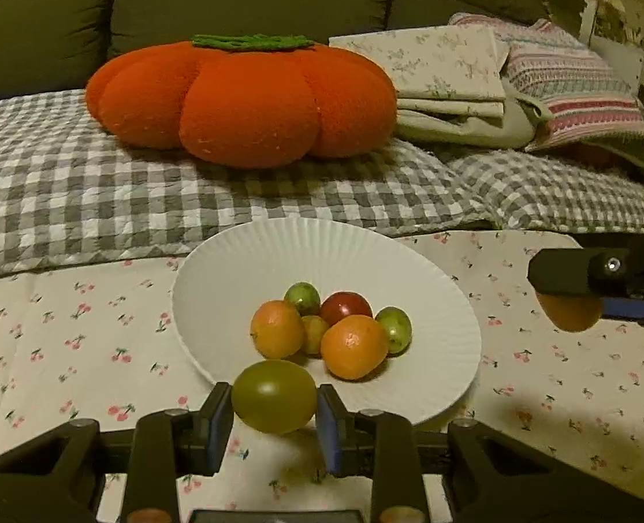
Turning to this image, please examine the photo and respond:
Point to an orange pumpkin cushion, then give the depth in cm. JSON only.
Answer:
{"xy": [244, 98], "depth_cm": 35.8}

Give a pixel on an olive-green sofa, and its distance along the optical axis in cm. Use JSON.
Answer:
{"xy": [50, 14], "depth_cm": 62.6}

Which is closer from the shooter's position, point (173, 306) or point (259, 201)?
point (173, 306)

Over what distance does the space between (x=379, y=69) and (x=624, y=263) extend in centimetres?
47.0

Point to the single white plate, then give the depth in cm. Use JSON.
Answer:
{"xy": [223, 274], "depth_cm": 30.6}

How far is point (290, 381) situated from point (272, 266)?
0.655 ft

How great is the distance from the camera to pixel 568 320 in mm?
145

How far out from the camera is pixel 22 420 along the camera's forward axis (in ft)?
0.683

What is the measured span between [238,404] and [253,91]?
0.991ft

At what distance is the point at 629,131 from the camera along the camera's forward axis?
1.939ft

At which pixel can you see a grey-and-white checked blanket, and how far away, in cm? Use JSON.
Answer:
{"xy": [50, 199], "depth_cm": 33.3}

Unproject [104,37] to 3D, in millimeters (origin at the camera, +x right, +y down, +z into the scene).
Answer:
(-428, -471, 715)

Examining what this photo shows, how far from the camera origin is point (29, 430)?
204 millimetres

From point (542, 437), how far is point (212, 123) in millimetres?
358

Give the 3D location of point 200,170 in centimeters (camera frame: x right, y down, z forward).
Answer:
(-11.6, -9.0, 40.1)

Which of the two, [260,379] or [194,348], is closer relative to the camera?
[260,379]

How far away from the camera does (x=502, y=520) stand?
5.5cm

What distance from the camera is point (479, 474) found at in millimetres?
70

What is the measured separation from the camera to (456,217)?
44.9 centimetres

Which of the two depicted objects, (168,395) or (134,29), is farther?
(134,29)

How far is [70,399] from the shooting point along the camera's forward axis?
23.1 centimetres
